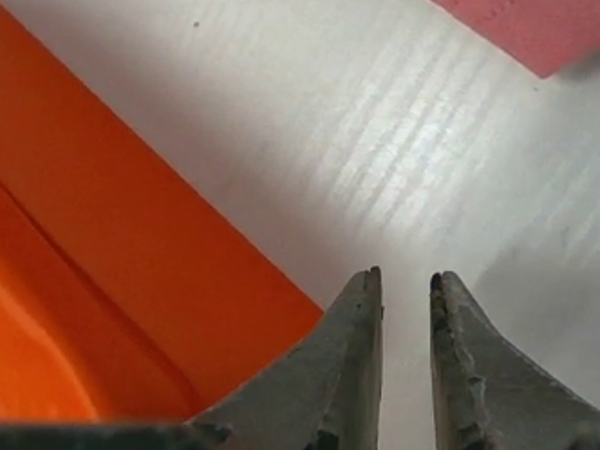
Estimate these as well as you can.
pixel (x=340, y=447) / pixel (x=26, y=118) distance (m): 0.145
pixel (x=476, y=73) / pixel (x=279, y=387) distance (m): 0.100
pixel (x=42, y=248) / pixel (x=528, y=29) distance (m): 0.105
